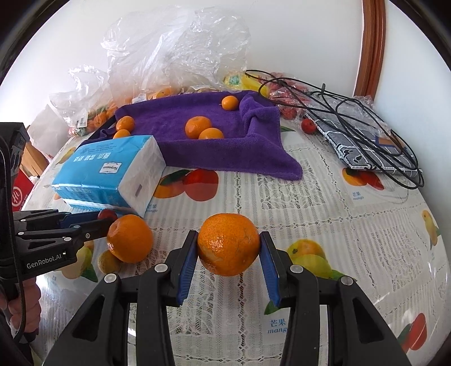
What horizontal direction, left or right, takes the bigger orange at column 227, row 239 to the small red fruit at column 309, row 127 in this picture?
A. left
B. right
B. right
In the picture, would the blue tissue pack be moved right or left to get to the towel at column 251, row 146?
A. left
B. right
B. right
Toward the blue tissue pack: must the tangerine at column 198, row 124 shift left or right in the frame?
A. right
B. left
B. left
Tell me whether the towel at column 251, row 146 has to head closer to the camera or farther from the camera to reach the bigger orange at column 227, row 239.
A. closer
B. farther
A. closer
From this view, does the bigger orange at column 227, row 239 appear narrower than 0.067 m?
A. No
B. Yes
B. Yes
